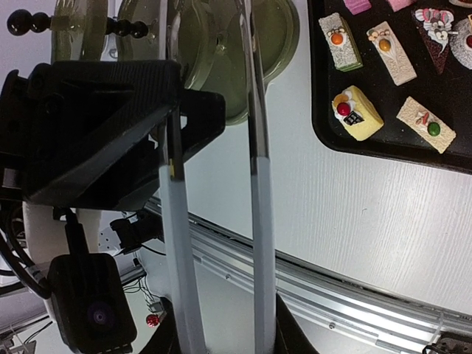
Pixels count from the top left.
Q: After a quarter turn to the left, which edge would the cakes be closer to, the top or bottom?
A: top
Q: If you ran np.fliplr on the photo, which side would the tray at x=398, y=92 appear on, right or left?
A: left
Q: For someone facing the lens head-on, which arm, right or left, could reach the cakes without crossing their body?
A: left
